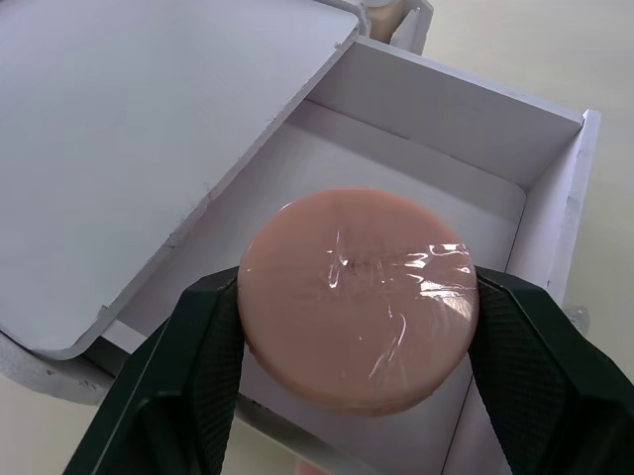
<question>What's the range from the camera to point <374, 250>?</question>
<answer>8.9 centimetres</answer>
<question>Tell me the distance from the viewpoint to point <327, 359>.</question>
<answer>7.6 centimetres</answer>
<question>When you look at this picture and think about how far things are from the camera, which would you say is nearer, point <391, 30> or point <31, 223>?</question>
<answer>point <31, 223></answer>
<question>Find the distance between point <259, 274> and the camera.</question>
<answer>8.5 centimetres</answer>
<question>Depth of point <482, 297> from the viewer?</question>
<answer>8.5 centimetres</answer>
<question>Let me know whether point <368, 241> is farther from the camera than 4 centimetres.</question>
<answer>yes</answer>
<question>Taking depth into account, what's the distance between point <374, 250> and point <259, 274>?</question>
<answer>2.7 centimetres</answer>
